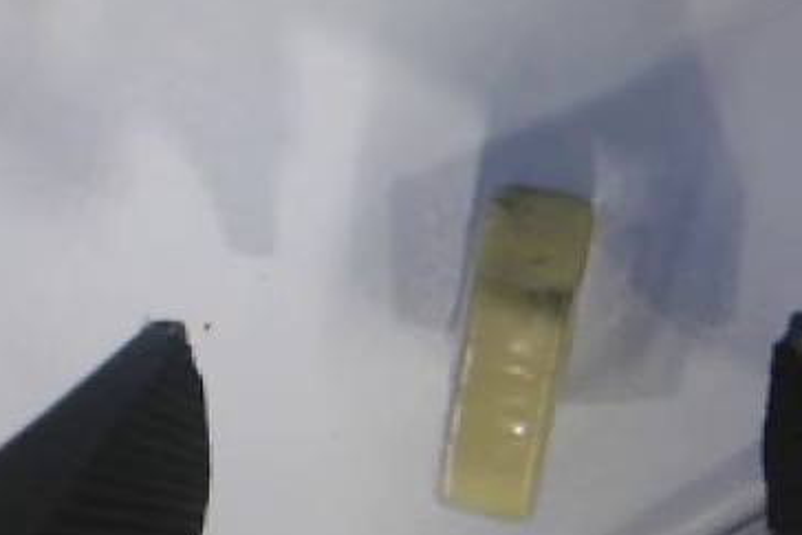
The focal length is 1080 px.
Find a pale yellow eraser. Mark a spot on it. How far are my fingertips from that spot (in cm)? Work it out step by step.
Where the fingertips would meet: at (478, 348), depth ≈ 12.1 cm
Pale yellow eraser: at (518, 348), depth ≈ 11.6 cm
Ahead = object depth - fingertip depth = 11.6 - 12.1 = -0.5 cm
Right of the fingertips ≈ 0.4 cm
Down from the fingertips ≈ -0.1 cm
Distance = √(ahead² + right² + down²) = √((-0.5)² + 0.4² + (-0.1)²) = 0.6 cm
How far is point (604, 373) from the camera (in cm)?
14.1
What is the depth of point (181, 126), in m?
0.141
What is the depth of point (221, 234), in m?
0.146
